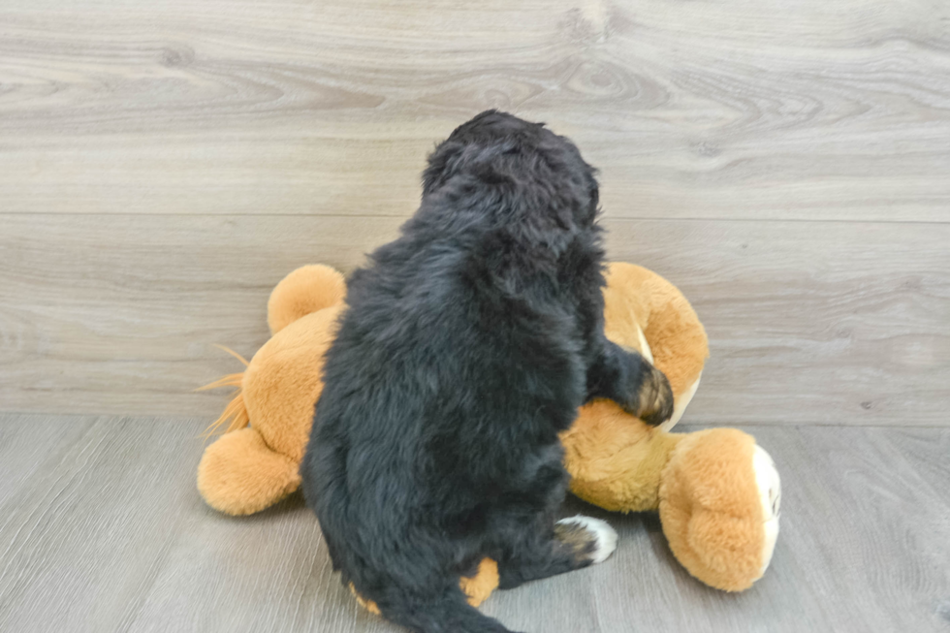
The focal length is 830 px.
Prompt: What depth would a depth sensor at the camera report for the stuffed animal toy at (600, 442)?
A) 118.1cm
B) 60.6cm
C) 31.1cm
Response: B) 60.6cm

Prompt: Find the depth of the spot at (136, 436).
A) 43.3cm
B) 24.5cm
C) 135.3cm
D) 76.6cm
Response: D) 76.6cm

Prompt: Measure the spot at (142, 188) to the stuffed animal toy at (600, 442), straight line.
A) 44.3cm
B) 22.6cm
Response: A) 44.3cm

Prompt: Is the spot at (142, 188) nearer to the camera than the spot at (857, 537), or the other way round?
A) the spot at (142, 188)
B) the spot at (857, 537)
Response: B) the spot at (857, 537)

Prompt: I want to know how far the spot at (730, 269) is from the camera.
A) 71.2cm
B) 30.4cm
C) 46.5cm
Response: A) 71.2cm

Prompt: Distance of the spot at (857, 537) relative to the spot at (136, 436)?
A) 62.0cm
B) 122.6cm
Response: A) 62.0cm

